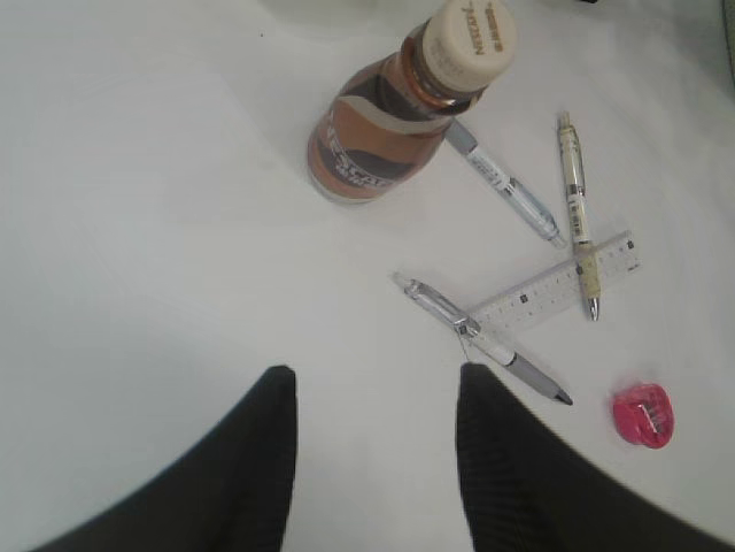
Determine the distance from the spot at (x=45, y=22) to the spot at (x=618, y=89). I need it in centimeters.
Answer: Around 38.9 cm, point to point.
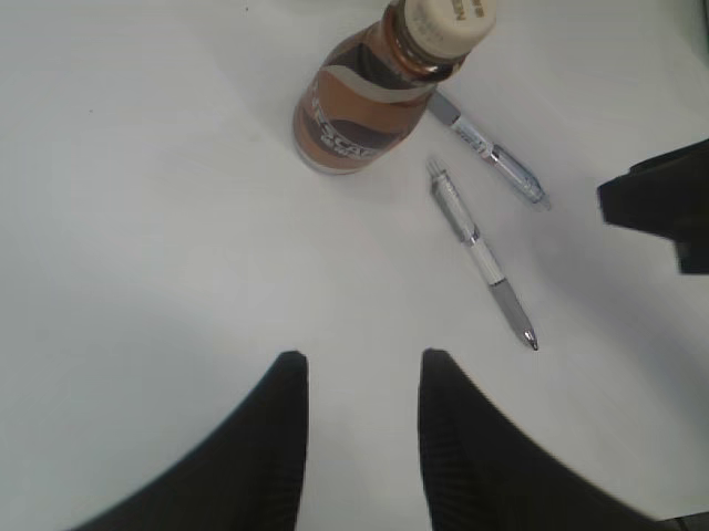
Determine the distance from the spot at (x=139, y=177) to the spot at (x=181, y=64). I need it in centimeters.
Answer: Around 7.3 cm, point to point.
